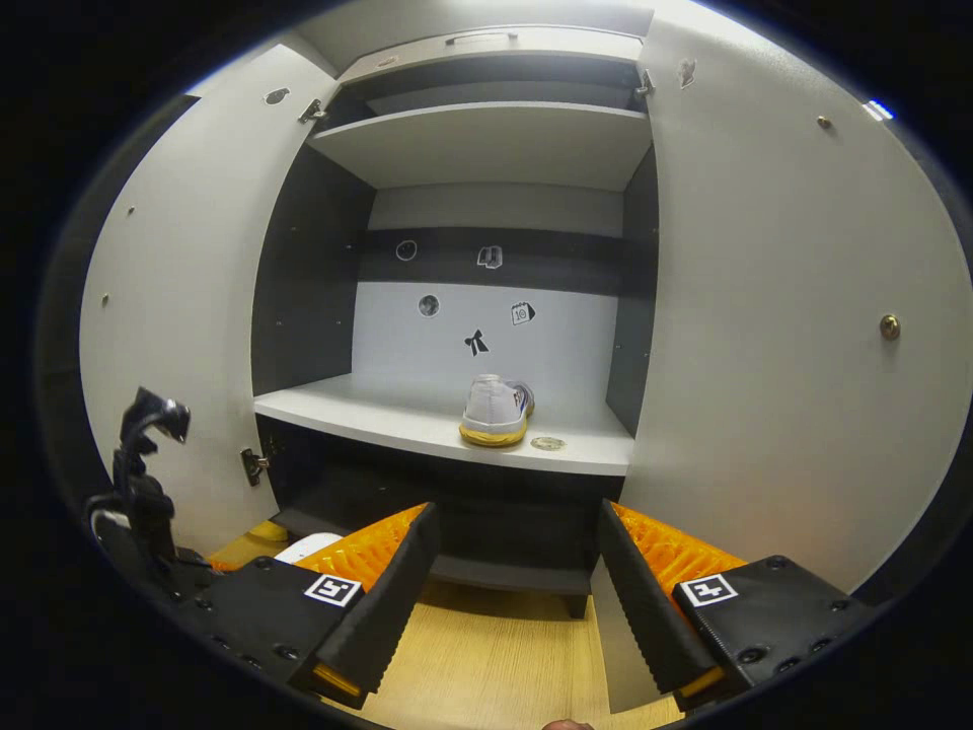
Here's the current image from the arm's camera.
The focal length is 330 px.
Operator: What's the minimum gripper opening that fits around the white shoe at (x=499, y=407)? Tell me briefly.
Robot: 6.0 cm wide.
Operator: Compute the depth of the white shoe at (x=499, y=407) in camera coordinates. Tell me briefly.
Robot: 30.0 cm from the camera.
